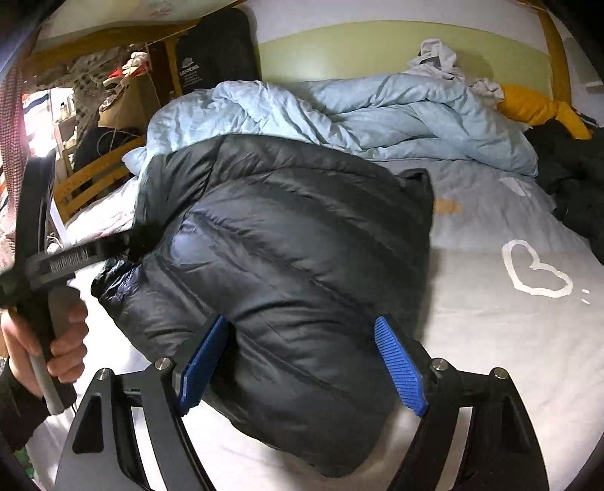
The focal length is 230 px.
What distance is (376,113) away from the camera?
546 millimetres

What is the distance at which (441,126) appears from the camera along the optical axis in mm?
479

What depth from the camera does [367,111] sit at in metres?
0.557

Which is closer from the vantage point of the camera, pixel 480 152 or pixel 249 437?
pixel 249 437

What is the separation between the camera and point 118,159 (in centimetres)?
77.0

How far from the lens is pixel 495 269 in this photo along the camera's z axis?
218 mm

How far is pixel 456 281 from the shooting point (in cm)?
22.4

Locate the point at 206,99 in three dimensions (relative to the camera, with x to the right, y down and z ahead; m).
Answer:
(-0.383, -0.629, 0.728)

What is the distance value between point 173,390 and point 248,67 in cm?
123.5

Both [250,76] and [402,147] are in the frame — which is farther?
[250,76]

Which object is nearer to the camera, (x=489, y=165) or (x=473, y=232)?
(x=473, y=232)

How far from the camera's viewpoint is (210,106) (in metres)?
0.714

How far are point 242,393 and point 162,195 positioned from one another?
17.6 centimetres

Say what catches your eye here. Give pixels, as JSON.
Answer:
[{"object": "grey sheet", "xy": [510, 340]}]

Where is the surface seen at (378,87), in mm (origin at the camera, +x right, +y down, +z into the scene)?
(221, -477, 503)

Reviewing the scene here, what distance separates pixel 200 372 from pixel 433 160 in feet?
2.253

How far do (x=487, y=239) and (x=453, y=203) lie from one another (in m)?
0.117

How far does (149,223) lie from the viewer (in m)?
0.179
